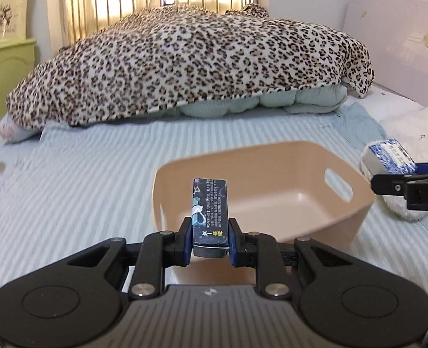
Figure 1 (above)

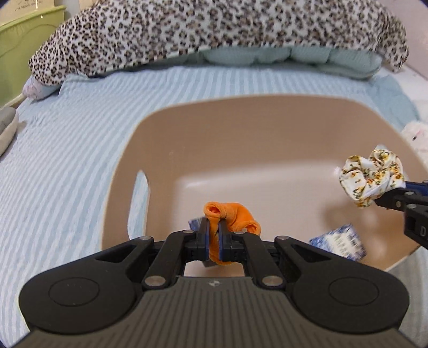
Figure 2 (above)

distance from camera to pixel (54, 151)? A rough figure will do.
Pixel (54, 151) sits 328 mm from the camera.

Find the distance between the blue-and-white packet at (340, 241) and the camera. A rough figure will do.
The distance between the camera and the blue-and-white packet at (340, 241) comes out to 175 mm.

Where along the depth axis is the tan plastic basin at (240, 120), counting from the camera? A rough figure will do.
The camera sees the tan plastic basin at (240, 120) at a depth of 225 mm.

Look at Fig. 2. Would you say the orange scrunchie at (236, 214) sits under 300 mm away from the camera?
Yep.

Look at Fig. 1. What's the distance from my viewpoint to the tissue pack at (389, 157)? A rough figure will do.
From the lens, the tissue pack at (389, 157) is about 170 mm away.

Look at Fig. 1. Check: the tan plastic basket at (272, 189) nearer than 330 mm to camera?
Nope.

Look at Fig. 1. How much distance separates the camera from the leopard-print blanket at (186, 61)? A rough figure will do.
The camera is separated from the leopard-print blanket at (186, 61) by 662 mm.

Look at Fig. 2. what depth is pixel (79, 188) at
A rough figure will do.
The estimated depth of pixel (79, 188) from the camera is 263 mm.

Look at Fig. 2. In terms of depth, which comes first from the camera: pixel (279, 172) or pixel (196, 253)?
In the depth comparison of pixel (279, 172) and pixel (196, 253), the closer one is pixel (196, 253).

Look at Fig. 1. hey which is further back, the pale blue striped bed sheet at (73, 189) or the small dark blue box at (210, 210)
Of the pale blue striped bed sheet at (73, 189) and the small dark blue box at (210, 210), the camera is farther from the pale blue striped bed sheet.

